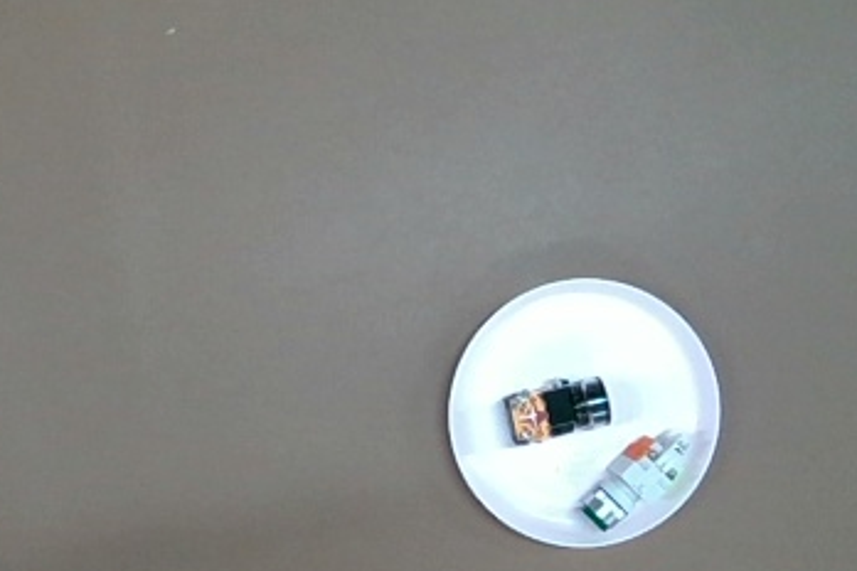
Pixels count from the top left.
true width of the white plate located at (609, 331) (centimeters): 18
